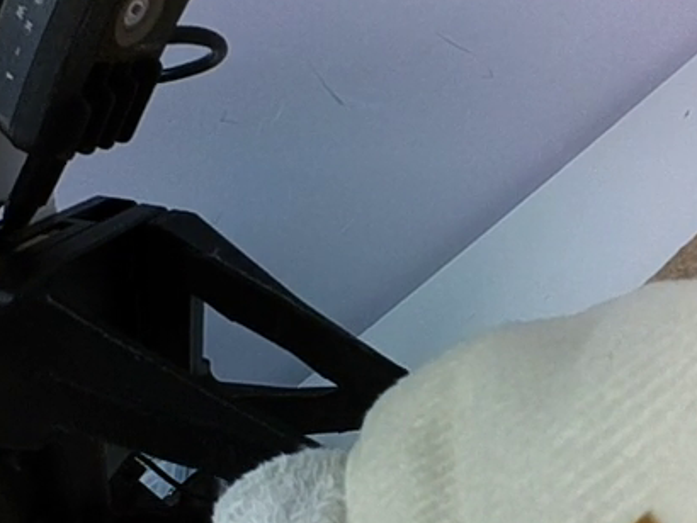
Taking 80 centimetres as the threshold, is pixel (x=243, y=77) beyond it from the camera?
No
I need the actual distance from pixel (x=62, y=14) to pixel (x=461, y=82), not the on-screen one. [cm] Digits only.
49.6
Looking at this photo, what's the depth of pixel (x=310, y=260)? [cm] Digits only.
54.5
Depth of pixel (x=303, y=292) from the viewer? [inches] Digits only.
21.7
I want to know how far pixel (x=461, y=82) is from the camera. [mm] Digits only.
539
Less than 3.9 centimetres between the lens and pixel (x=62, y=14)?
No
